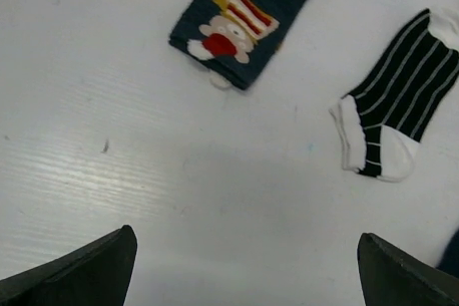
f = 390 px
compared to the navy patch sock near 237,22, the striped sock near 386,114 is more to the right in this shot.
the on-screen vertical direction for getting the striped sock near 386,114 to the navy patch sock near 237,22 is up
